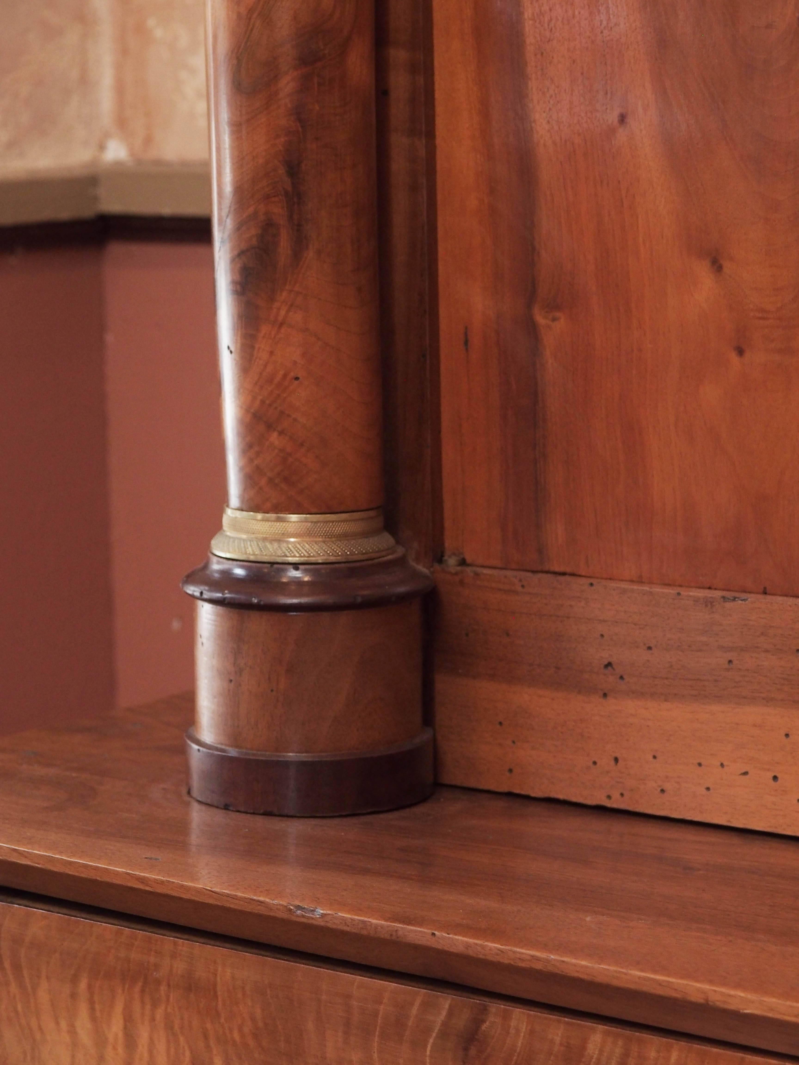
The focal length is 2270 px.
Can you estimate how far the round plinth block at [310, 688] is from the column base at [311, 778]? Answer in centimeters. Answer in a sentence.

The round plinth block at [310, 688] lies at a distance from the column base at [311, 778] of about 3.4 centimeters.

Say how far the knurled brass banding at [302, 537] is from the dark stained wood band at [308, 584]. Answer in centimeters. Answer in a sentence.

Between the knurled brass banding at [302, 537] and the dark stained wood band at [308, 584], the distance is 2.0 centimeters.

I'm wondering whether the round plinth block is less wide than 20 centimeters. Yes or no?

yes

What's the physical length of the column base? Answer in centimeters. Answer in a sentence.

A ruler laid along the column base would read about 9.2 centimeters.

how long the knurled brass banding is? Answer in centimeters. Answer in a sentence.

The actual length of the knurled brass banding is close to 6.9 centimeters.

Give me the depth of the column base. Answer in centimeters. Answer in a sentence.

The distance from the camera to the column base is 85.8 centimeters.

